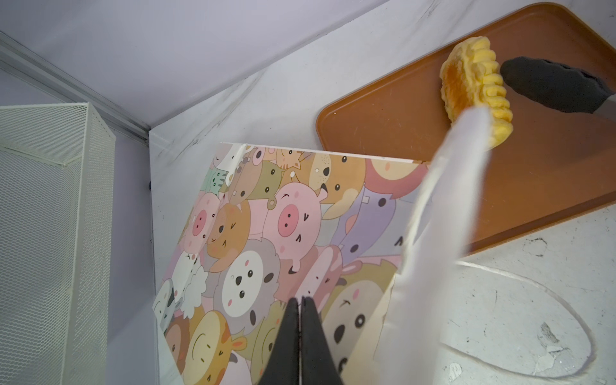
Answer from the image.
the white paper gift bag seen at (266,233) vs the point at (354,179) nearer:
The point at (354,179)
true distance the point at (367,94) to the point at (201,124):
33.9 cm
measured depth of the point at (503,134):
25.7 cm
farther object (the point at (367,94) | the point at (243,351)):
The point at (367,94)
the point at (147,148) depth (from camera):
51.3 cm
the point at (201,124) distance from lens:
46.1 cm
